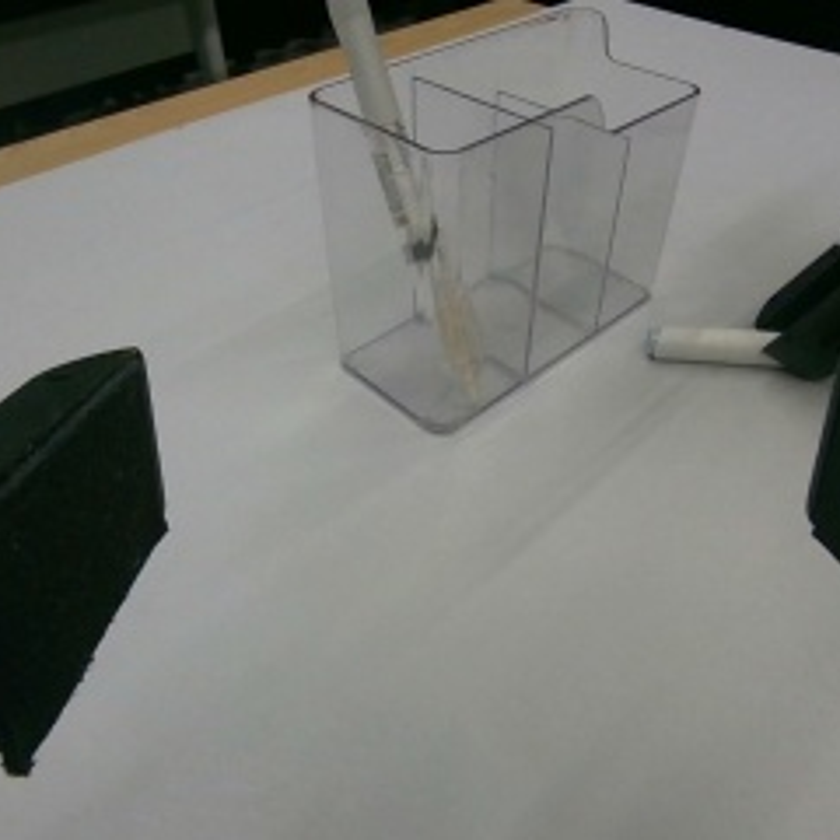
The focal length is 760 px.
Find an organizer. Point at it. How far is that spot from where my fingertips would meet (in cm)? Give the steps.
Where the fingertips would meet: pixel (498, 433), depth ≈ 11.2 cm
Organizer: pixel (540, 141), depth ≈ 21.4 cm
Forward = object depth - fingertip depth = 21.4 - 11.2 = 10.2 cm
Right of the fingertips ≈ 2.1 cm
Down from the fingertips ≈ -8.0 cm
Straight-line distance = √(forward² + right² + down²) = √(10.2² + 2.1² + (-8.0)²) = 13.1 cm
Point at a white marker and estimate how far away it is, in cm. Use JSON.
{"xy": [712, 344], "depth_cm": 28.5}
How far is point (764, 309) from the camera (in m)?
0.29
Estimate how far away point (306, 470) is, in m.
0.25
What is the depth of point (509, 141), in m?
0.20
